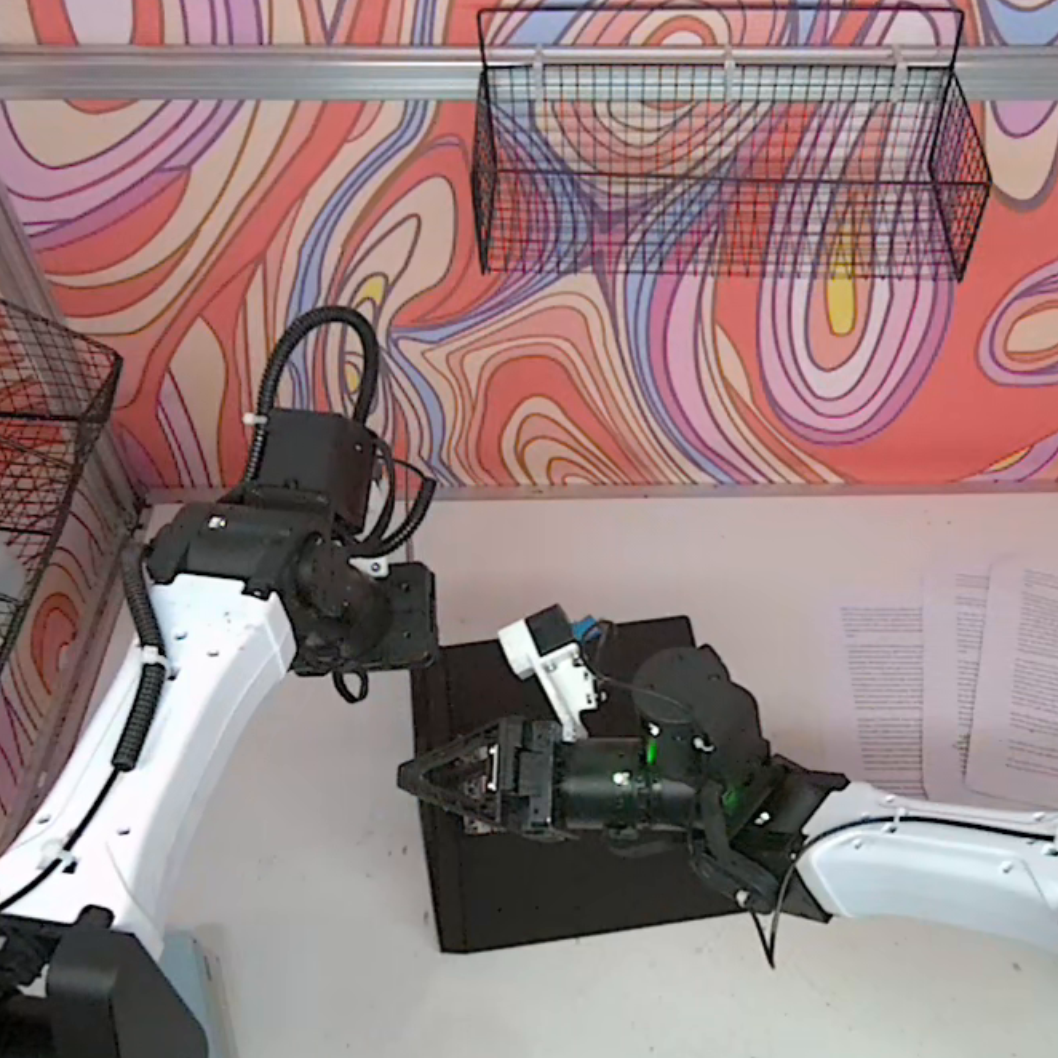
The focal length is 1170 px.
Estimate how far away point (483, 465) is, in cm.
125.7
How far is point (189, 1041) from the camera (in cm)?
49.4
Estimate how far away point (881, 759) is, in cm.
102.8
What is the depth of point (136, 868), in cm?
46.4
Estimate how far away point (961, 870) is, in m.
0.573
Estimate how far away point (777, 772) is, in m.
0.724
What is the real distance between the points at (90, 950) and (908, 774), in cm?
74.4
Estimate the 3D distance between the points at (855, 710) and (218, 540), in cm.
64.6
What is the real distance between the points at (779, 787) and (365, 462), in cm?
31.4
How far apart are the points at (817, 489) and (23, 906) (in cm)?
96.9
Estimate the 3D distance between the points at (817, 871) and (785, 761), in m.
0.097
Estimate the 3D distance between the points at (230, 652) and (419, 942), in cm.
44.3
